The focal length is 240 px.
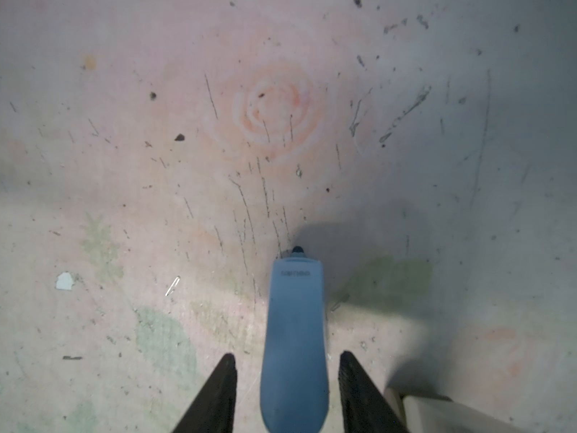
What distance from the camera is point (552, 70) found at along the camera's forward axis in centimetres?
9.9

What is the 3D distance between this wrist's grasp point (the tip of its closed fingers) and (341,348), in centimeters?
4.3

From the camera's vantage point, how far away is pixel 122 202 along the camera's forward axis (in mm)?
122

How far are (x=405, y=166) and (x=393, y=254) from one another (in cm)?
3.8

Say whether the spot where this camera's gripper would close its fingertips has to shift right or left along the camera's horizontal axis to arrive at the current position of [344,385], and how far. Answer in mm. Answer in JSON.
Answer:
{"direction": "right", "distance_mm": 22}

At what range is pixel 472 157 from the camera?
0.11 meters

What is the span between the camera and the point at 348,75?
0.10m

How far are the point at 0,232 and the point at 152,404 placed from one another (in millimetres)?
123

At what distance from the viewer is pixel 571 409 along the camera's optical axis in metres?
0.12

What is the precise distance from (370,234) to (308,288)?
4.1 cm

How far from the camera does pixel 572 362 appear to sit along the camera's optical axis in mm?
113

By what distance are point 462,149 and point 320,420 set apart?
0.11 meters

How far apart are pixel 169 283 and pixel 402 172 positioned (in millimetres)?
125

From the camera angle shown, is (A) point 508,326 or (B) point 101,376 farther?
(B) point 101,376

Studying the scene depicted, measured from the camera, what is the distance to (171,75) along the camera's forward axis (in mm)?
111

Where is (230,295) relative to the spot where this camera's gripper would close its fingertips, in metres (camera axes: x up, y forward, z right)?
(0.016, 0.031, -0.027)

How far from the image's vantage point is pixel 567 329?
4.39 inches

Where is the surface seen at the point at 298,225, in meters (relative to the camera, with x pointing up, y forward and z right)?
(-0.004, 0.116, 0.005)

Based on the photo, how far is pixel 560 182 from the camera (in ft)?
0.34

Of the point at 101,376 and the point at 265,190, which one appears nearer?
the point at 265,190

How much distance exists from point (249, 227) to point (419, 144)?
0.08 meters

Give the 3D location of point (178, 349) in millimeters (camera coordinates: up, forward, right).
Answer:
(-69, 131, -61)

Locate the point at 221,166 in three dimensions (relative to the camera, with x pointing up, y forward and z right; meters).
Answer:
(0.021, 0.115, -0.032)

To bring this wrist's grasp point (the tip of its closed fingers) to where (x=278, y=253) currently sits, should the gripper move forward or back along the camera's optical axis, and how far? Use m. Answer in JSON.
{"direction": "forward", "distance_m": 0.026}
